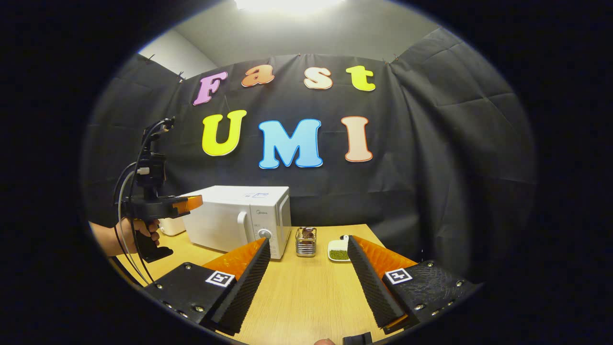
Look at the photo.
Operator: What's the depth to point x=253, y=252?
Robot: Estimated at 0.115 m.
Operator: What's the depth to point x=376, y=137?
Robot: Estimated at 0.822 m.
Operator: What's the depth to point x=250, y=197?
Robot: Estimated at 0.519 m.
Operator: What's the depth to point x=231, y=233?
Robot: Estimated at 0.446 m.
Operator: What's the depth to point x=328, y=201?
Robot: Estimated at 0.830 m.
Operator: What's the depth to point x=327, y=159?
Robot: Estimated at 0.831 m.
